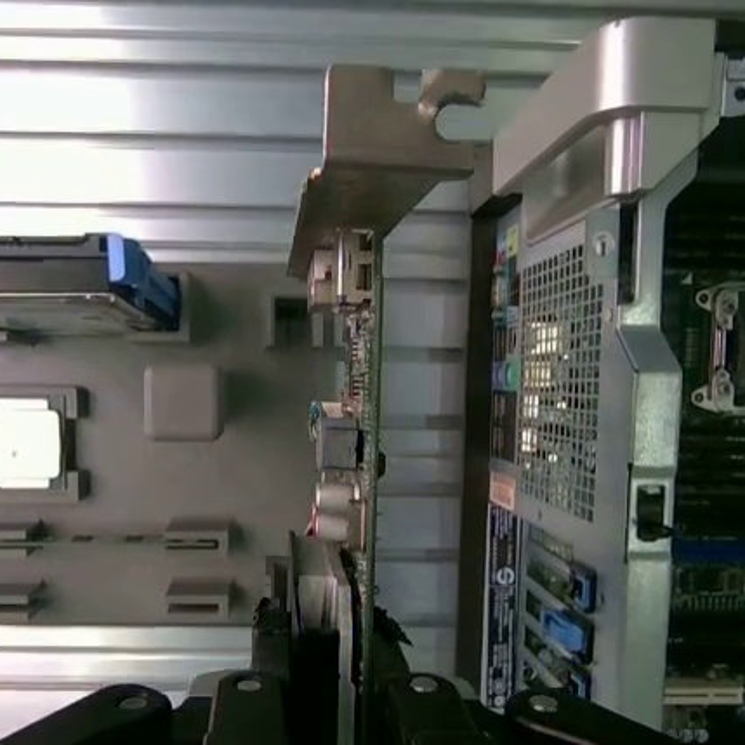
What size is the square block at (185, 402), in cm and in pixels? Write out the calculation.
Real size ≈ 2.8 cm
Edge pixels: (145, 402), (221, 402)
Size in the image = 221 − 145 = 76 px
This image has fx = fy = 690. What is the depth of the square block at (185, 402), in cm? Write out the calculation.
Depth = focal length × real size / size in the image = 690 × 2.8 / 76 = 25.4 cm
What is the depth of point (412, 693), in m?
0.105
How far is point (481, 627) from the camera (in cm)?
39.9
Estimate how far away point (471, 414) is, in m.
0.389
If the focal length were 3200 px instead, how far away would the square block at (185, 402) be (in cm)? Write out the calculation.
Depth = focal length × real size / size in the image = 3200 × 2.8 / 76 = 117.9 cm
